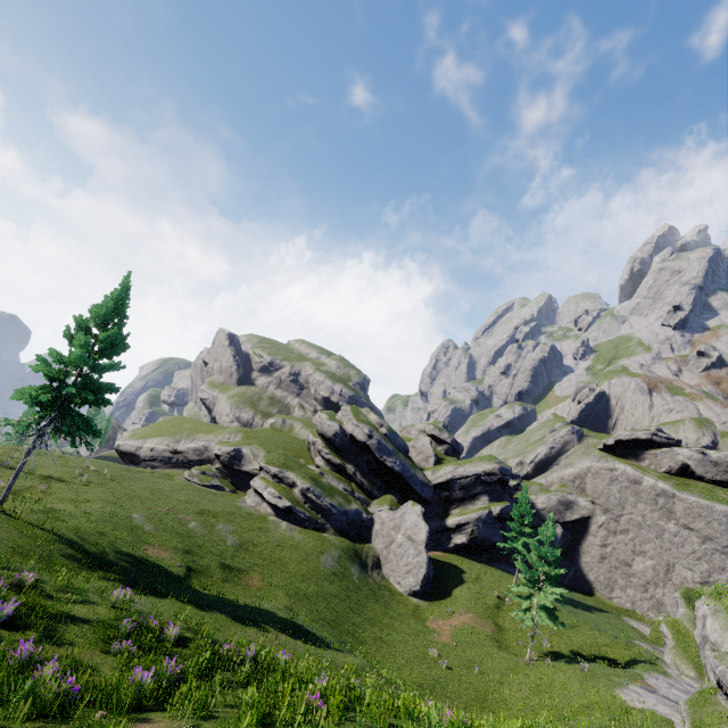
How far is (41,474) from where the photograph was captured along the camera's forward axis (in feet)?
101

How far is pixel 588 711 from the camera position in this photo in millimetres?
20297

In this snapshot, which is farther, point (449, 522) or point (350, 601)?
point (449, 522)

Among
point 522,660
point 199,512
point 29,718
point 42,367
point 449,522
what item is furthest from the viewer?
point 449,522

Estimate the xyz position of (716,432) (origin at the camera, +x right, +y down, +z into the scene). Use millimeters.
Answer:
(58998, 11533, 61000)

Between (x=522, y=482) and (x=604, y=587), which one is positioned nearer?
(x=604, y=587)

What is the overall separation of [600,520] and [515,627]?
2484 cm

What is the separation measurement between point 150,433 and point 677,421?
3392 inches

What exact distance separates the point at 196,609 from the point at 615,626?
41.1 meters

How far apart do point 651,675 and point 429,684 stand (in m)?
15.8

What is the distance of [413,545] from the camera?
3934 centimetres

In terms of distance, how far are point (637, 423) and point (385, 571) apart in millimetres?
61698

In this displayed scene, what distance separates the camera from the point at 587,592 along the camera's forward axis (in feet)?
158

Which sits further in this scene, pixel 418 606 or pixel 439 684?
pixel 418 606

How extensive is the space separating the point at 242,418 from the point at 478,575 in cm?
4581

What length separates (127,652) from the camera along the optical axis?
1208 centimetres

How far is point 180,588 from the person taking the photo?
21.0 m

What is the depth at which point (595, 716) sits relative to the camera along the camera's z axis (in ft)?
62.8

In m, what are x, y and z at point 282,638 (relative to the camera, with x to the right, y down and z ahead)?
(-4.43, 14.96, 19.83)

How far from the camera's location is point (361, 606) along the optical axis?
31.6 m

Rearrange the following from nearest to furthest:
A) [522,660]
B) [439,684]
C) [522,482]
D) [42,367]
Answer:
[42,367] < [439,684] < [522,660] < [522,482]

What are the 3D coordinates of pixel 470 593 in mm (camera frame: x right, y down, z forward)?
(11076, 23869, 37906)

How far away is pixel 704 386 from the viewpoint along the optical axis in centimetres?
7581
